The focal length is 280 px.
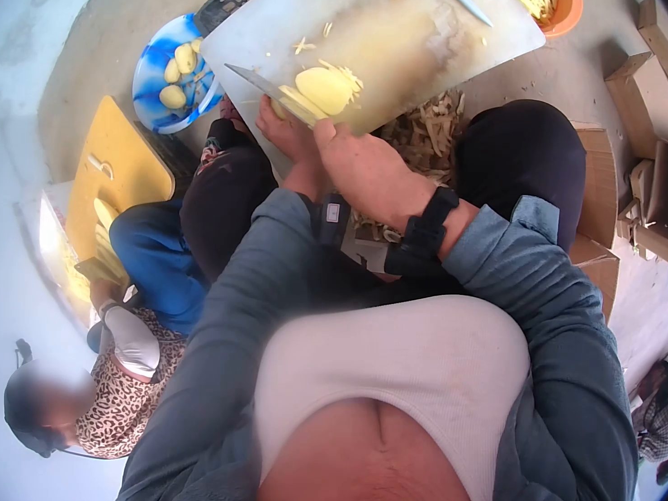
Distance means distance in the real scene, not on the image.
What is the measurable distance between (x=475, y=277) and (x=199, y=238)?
0.318m

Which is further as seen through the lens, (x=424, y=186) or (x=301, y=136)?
(x=301, y=136)

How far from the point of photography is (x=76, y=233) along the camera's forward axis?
667mm

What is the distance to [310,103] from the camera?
1.284 ft

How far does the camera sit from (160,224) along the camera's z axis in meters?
0.503

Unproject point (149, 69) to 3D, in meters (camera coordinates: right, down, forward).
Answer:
(-0.577, -0.580, 0.595)

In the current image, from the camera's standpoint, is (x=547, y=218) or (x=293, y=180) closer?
(x=547, y=218)

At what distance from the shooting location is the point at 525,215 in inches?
8.54

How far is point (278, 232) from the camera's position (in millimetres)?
302

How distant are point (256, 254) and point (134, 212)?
0.375 metres

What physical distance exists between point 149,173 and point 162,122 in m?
0.272

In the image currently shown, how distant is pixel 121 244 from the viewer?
41.6 centimetres

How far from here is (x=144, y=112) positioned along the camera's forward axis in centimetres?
62.8

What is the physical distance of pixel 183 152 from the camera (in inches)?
30.93

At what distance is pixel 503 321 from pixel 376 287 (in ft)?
0.724

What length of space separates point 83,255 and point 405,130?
1081 mm

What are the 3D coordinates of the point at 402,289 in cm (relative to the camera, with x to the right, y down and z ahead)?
(10.2, 5.7, 40.4)

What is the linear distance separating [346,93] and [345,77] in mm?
28

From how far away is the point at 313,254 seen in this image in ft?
1.051

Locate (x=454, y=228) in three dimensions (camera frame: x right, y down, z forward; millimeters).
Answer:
(106, -19, 227)
